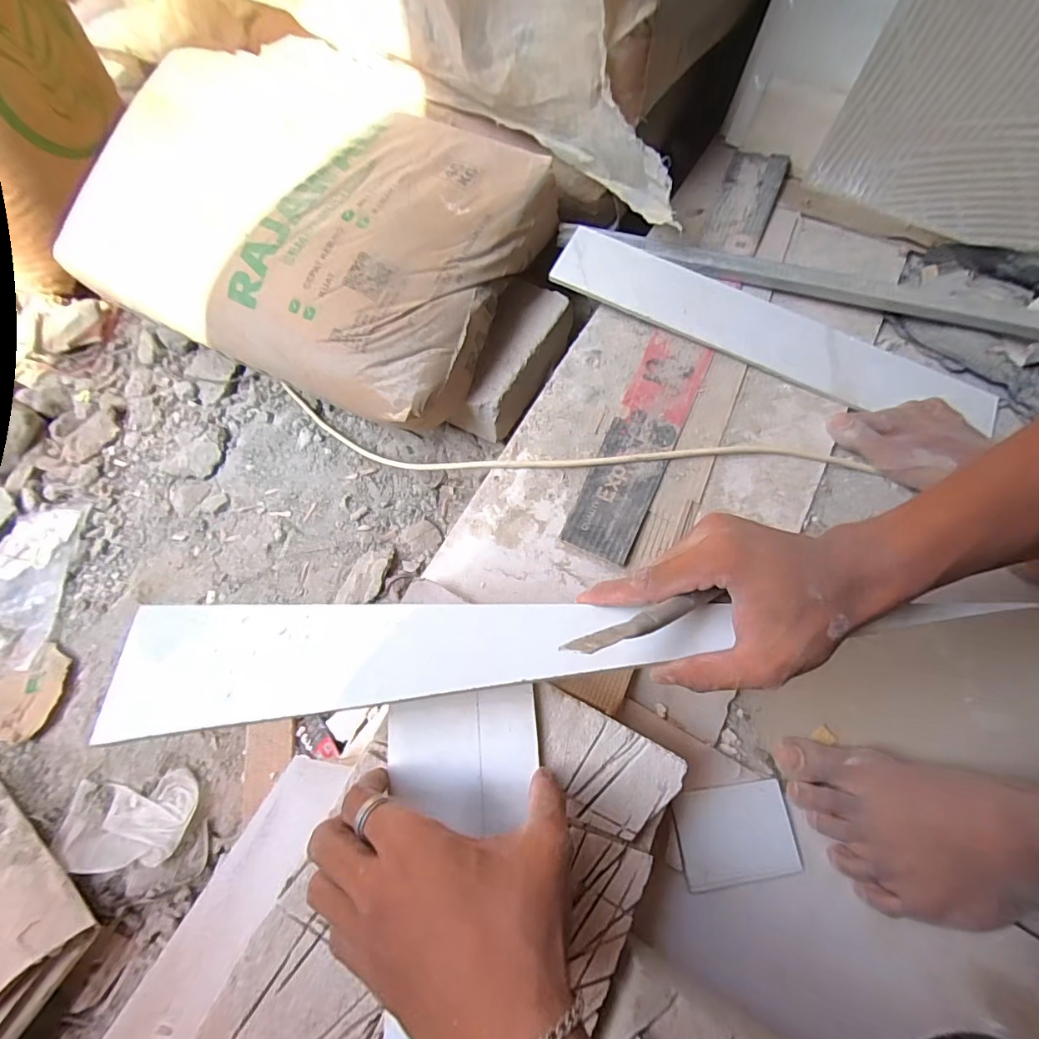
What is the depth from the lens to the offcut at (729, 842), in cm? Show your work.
Edges: (678, 845), (791, 822)
Physical size across the line of sight ≈ 8.9 cm
Size in the image = √((791 − 678)² + (845 − 822)²) = 115 px
Focal length ≈ 500 px
Distance from the camera = focal length × physical size / size in the image = 500 × 8.9 / 115 = 38.7 cm
